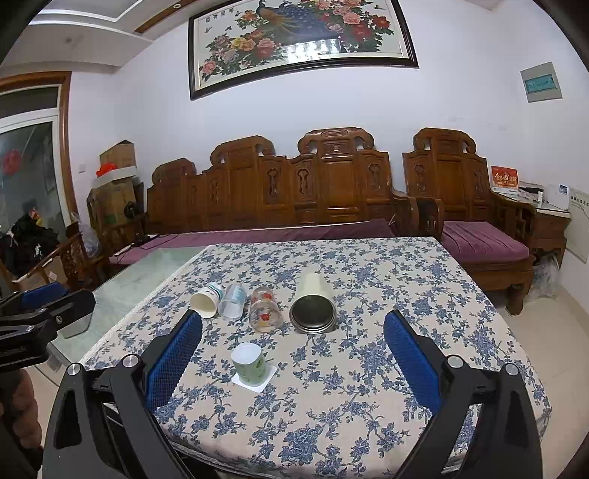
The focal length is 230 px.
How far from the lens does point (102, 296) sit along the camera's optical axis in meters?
0.64

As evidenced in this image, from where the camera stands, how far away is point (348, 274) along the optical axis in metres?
0.64

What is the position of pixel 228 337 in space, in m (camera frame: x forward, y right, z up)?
(0.441, -0.139, -0.204)

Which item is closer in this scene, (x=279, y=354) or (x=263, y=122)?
(x=279, y=354)

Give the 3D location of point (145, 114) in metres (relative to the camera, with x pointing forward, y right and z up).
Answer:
(1.696, -1.468, 1.263)

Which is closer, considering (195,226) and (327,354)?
(327,354)

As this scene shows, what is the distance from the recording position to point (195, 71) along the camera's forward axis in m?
1.45

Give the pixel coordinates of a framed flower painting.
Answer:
(302, 41)

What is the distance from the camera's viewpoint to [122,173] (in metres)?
1.65

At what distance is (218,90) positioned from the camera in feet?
4.91

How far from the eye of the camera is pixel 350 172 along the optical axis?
1.46 meters

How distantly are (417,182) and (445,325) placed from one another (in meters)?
1.25

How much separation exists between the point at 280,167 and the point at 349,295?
1233mm

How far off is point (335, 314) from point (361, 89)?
5.068ft

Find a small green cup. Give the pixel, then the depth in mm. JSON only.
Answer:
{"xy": [249, 362], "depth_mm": 302}

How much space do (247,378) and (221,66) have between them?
202.1 cm

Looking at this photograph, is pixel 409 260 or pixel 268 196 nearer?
pixel 409 260

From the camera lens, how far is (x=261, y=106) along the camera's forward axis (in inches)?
59.13

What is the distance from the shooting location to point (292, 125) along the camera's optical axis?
1.50m
